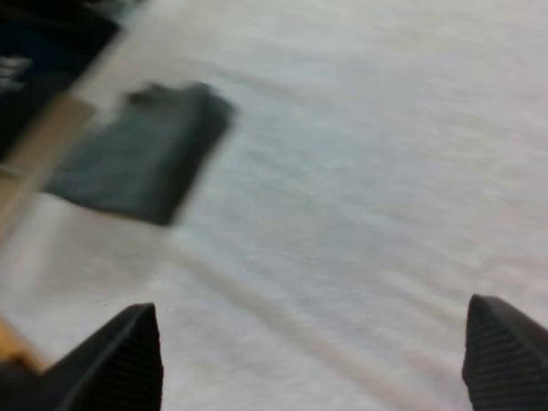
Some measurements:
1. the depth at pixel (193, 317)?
47.7 centimetres
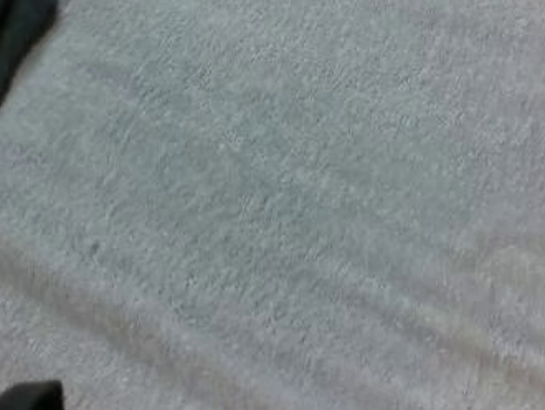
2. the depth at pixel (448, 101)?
49.0 centimetres
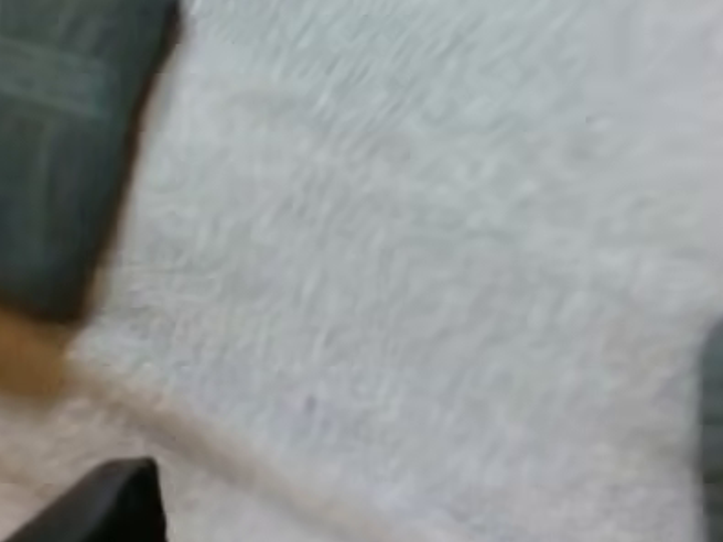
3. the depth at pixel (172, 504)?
40.0 centimetres
